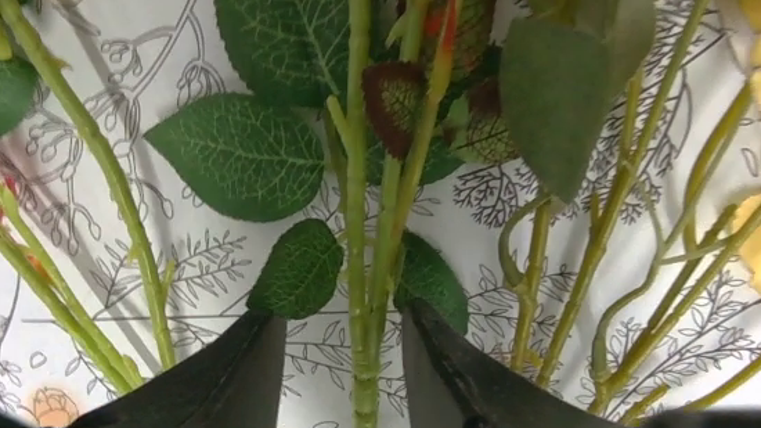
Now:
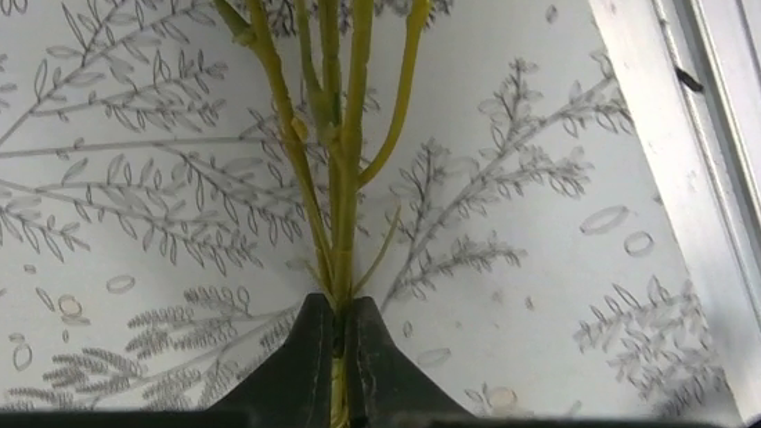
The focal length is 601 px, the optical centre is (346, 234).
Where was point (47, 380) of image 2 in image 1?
out of view
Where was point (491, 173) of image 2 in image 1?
[689, 349]
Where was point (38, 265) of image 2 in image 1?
hidden
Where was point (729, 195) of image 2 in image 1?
out of view
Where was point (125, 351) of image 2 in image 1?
out of view
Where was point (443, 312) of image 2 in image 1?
out of view
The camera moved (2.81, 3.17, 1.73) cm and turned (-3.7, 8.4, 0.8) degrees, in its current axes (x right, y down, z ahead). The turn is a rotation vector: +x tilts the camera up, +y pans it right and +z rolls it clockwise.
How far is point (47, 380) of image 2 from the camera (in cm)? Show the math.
Same point in image 1: out of view, so can't triangulate
Depth by eye ≈ 16.8 cm
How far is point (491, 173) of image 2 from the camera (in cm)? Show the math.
Same point in image 1: (689, 349)
Lens distortion: small
Without the rotation = (689, 349) rotated by (3.7, -8.4, -0.8) degrees = (579, 299)
Parallax in y = 299 − 173 = 126 px
Pixels from centre = 299 − 234 = 65 px
Depth = (focal length × move down − pixels from centre × move ahead) ÷ parallax = (601 × 3.17 − 65 × 1.73) ÷ 126 = (1905.17 − 112.45) ÷ 126 = 1792.72 ÷ 126 = 14.2 cm
